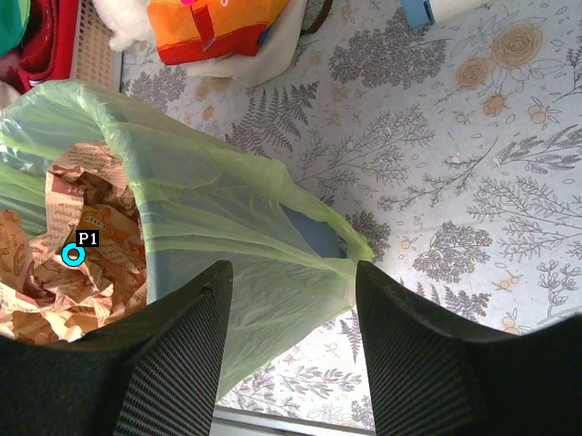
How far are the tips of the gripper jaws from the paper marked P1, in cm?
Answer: around 12.8 cm
